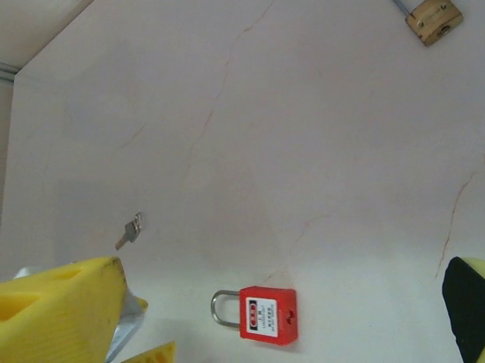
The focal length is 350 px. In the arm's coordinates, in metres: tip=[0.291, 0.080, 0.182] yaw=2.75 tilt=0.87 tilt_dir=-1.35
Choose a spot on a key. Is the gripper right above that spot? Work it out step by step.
Key: pixel (131, 231)
Going straight down, the gripper lands at: (429, 246)
Offset right in the picture: about -0.344 m
Offset up in the picture: about 0.003 m
Picture right, in the arm's axes = (cos(yaw), sin(yaw)) = (cos(2.75), sin(2.75)) = (-0.924, 0.382)
Picture up, in the arm's axes = (-sin(yaw), cos(yaw)) = (-0.382, -0.924)
Move = offset right * picture right + offset up * picture up = -0.344 * (-0.924, 0.382) + 0.003 * (-0.382, -0.924) = (0.317, -0.134) m
Target = tip + move = (0.291, 0.080) + (0.317, -0.134) = (0.608, -0.054) m
Distance to move = sqrt(0.317^2 + (-0.134)^2) = 0.344 m
Lined up (within 0.02 m)? 0.344 >= 0.02, so no
